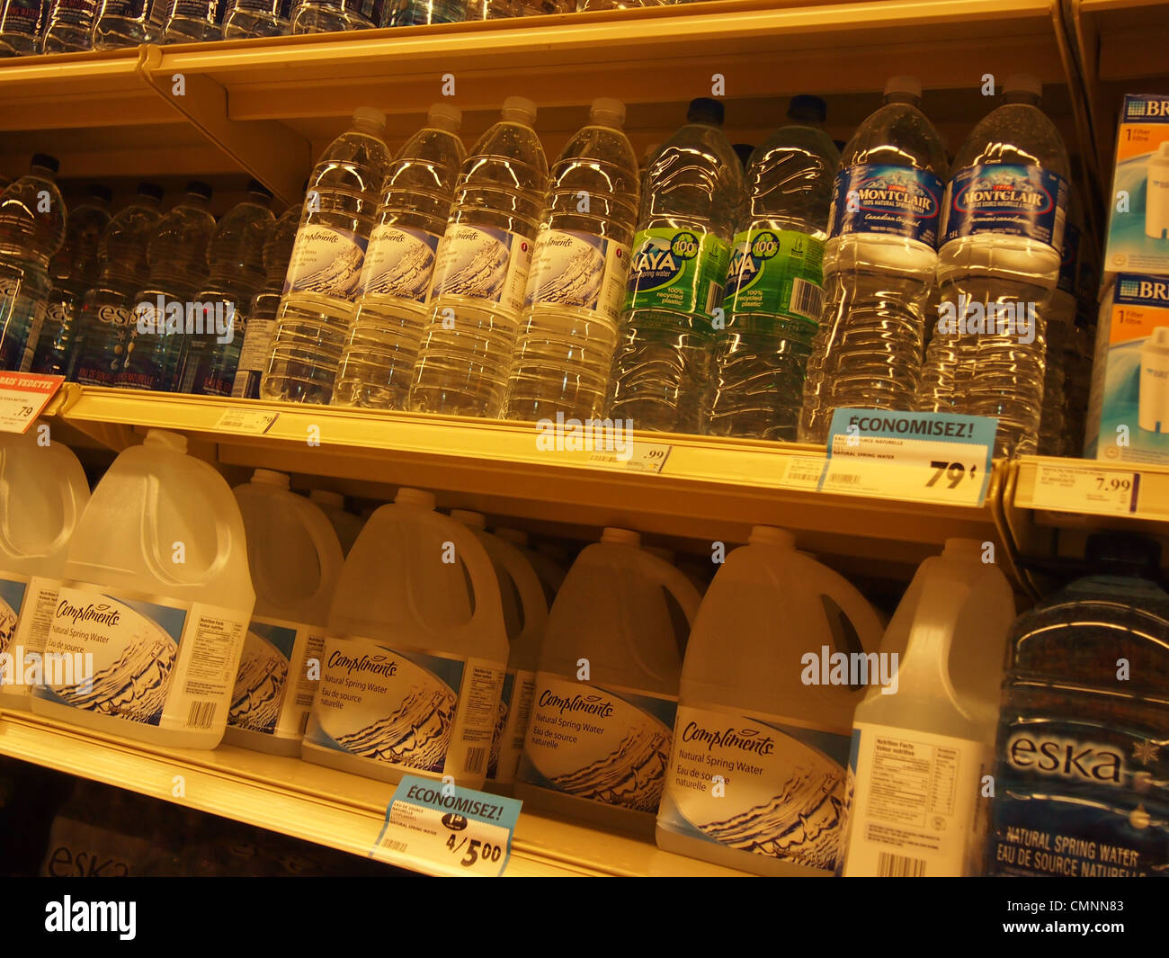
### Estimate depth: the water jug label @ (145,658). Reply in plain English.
From the viewpoint of this photo, the water jug label @ (145,658) is 124.2 centimeters away.

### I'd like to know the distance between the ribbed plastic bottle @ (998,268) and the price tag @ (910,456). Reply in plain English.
Straight-line distance, the ribbed plastic bottle @ (998,268) to the price tag @ (910,456): 17.9 centimeters.

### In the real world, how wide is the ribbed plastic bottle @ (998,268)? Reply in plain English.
For the ribbed plastic bottle @ (998,268), the width is 9.4 centimeters.

